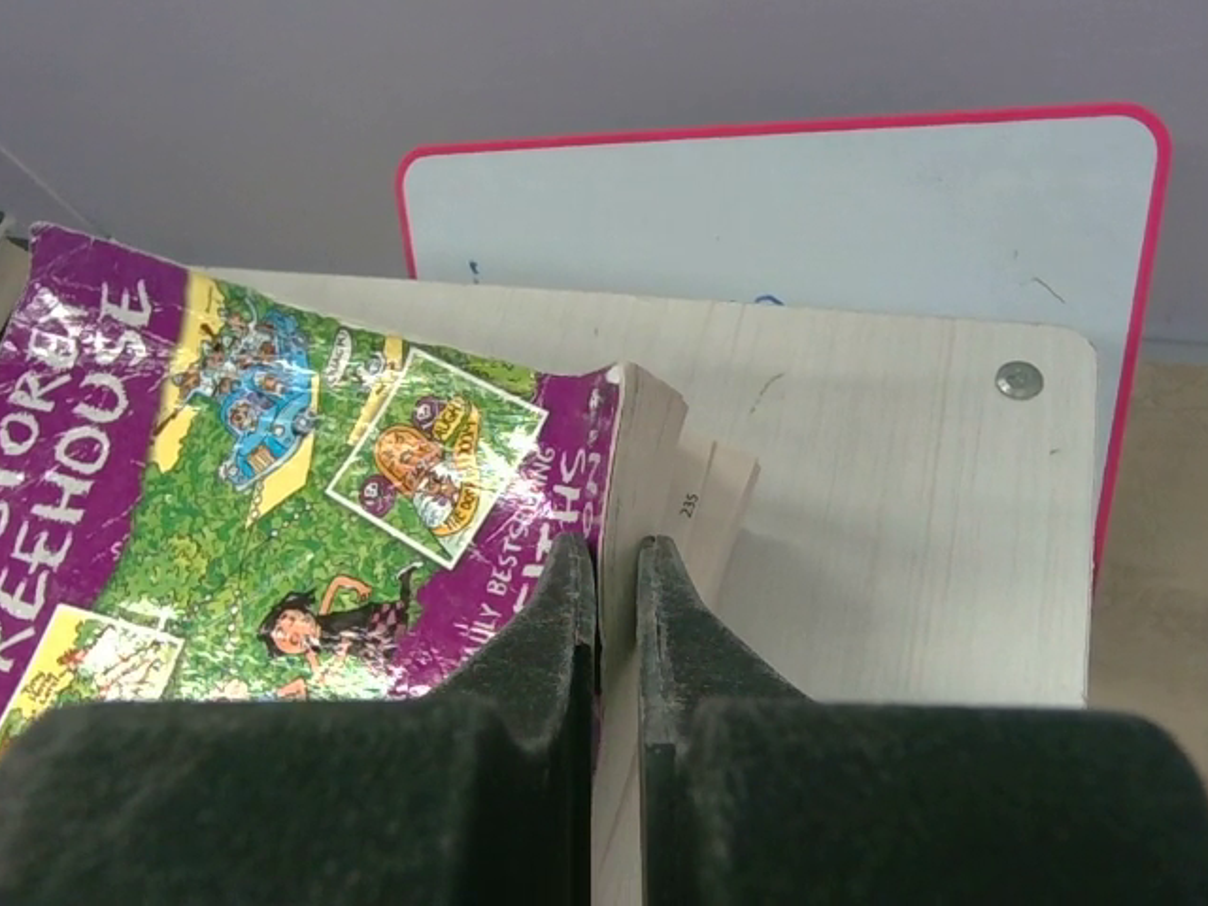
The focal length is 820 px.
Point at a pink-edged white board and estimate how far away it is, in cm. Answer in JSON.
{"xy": [797, 210], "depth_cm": 43.3}
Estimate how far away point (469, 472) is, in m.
0.17
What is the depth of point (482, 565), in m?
0.16
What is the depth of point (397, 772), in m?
0.03
